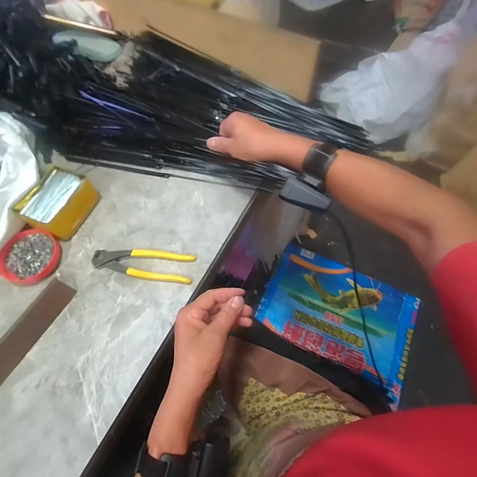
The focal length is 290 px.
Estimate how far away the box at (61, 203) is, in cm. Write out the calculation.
Endpoints: (80, 174), (38, 228)
True size: about 12.0 cm
Apparent size = sqrt((80 - 38)^2 + (228 - 174)^2) = 68 px
Distance from the camera = focal length * true size / apparent size = 290 * 12.0 / 68 = 51.2 cm
